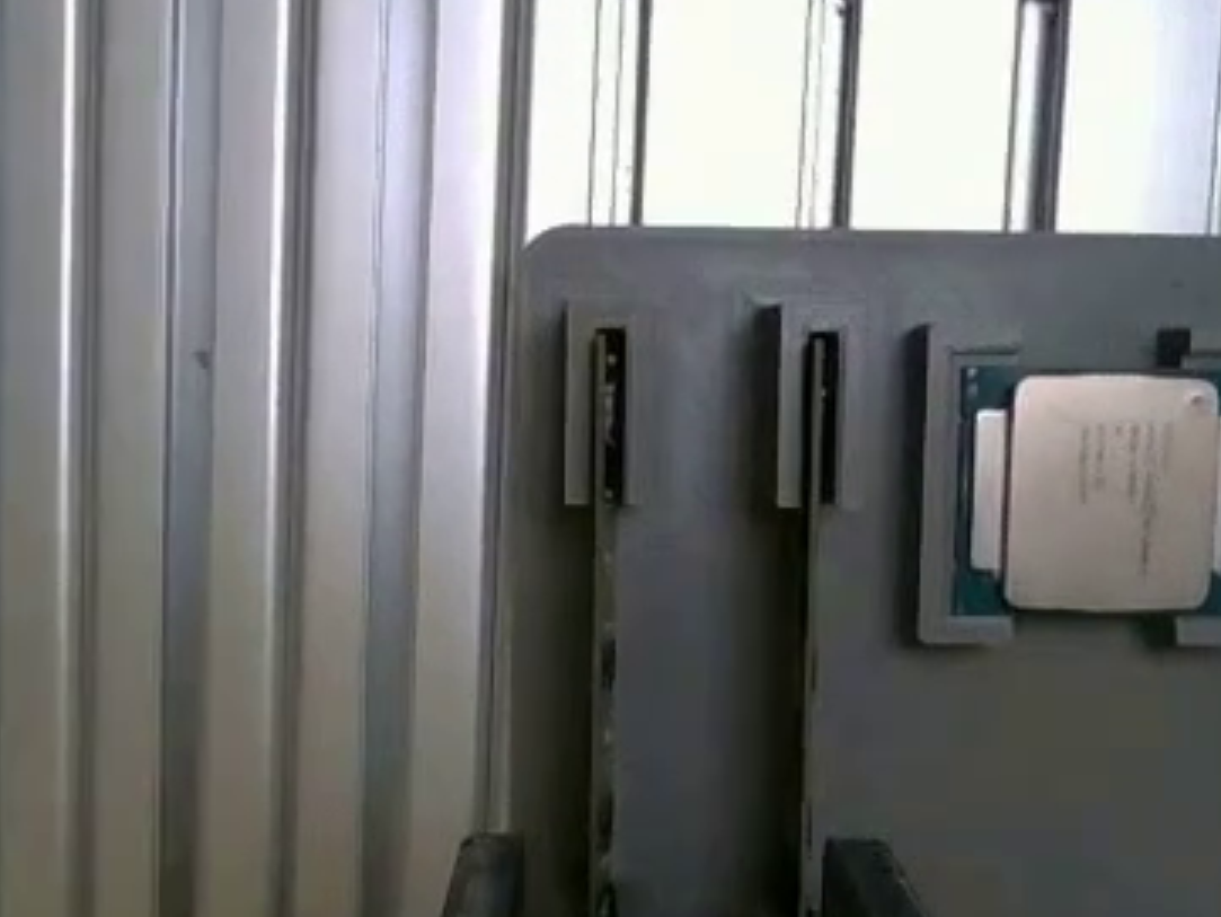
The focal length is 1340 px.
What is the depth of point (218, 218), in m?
0.251
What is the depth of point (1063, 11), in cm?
25.1
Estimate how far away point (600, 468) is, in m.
0.220
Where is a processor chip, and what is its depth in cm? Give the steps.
Location: (1114, 458)
Edges: (1111, 377), (1111, 610)
Size in the image = 610 - 377 = 233 px
True size: about 4.2 cm
Depth = focal length * true size / size in the image = 1340 * 4.2 / 233 = 24.2 cm
